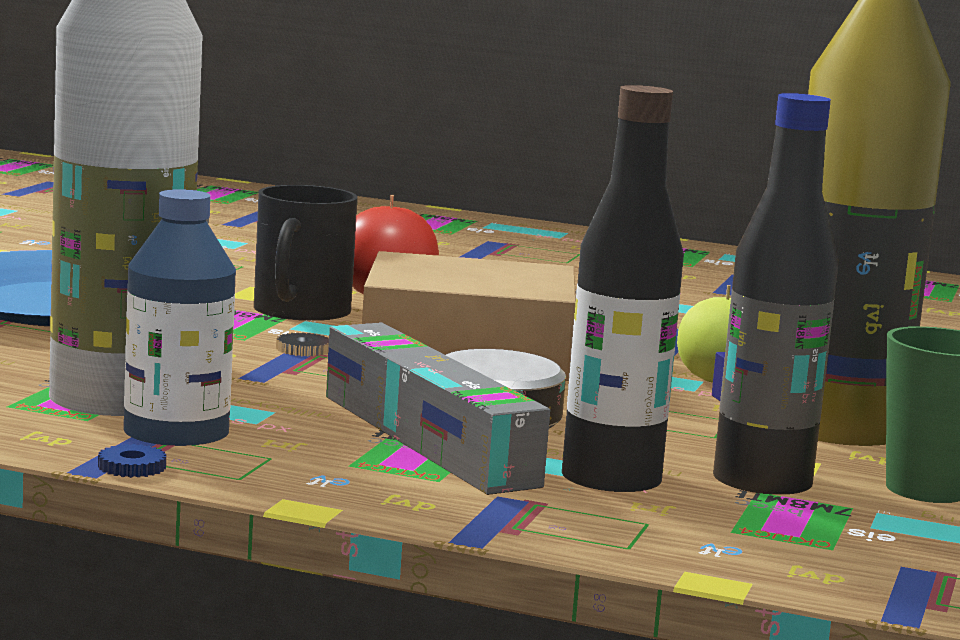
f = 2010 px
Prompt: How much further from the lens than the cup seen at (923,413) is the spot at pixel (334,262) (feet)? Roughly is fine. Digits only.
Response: 1

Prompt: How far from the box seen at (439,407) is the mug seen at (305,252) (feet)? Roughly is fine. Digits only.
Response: 1

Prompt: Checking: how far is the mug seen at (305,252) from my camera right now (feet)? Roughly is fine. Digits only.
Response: 5

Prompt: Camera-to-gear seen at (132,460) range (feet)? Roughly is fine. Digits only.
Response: 4

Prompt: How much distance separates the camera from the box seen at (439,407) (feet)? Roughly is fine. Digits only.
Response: 4

